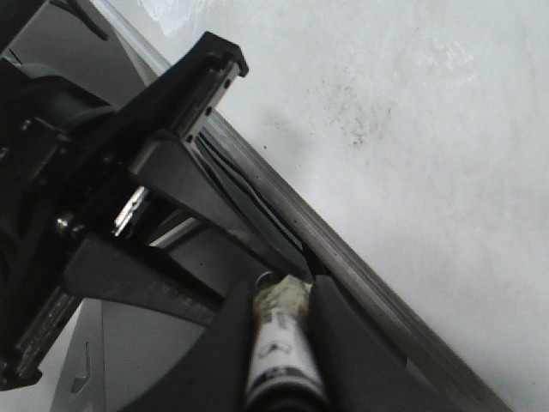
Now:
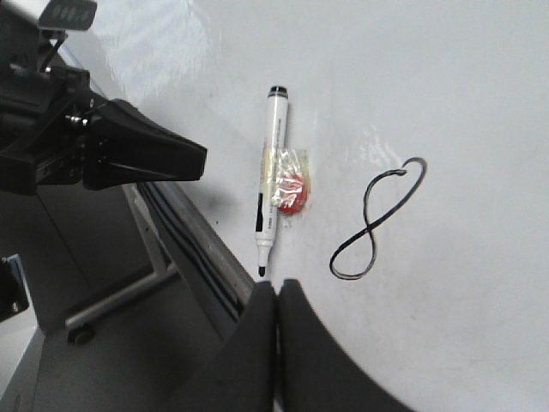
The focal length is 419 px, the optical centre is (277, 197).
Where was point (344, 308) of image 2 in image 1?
[449, 243]
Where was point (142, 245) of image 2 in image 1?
hidden
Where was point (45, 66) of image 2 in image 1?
moved
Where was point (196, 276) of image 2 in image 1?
[247, 214]
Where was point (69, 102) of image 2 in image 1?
moved
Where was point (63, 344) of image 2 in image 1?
hidden
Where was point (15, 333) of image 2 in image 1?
hidden
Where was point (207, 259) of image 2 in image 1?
[258, 193]
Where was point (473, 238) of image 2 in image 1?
out of view
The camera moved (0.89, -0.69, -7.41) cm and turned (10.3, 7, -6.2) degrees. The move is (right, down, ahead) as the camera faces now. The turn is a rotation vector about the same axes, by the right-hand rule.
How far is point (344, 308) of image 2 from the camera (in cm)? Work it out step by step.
Same point in image 1: (449, 243)
Lens distortion: small
Corrected for the turn = (449, 243) rotated by (-10.3, -7, 6.2) degrees = (387, 334)
Parallax in x = 387 − 344 = 43 px
Pixels from centre = 387 − 277 = 110 px
Depth = (focal length × move right − pixels from centre × move ahead) ÷ parallax = (419 × 0.89 − 110 × (-7.41)) ÷ 43 = (372.91 − (-815.1)) ÷ 43 = 1188.01 ÷ 43 = 27.6 cm
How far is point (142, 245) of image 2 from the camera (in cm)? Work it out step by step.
Same point in image 1: hidden, so can't triangulate
Depth ≈ 131.3 cm
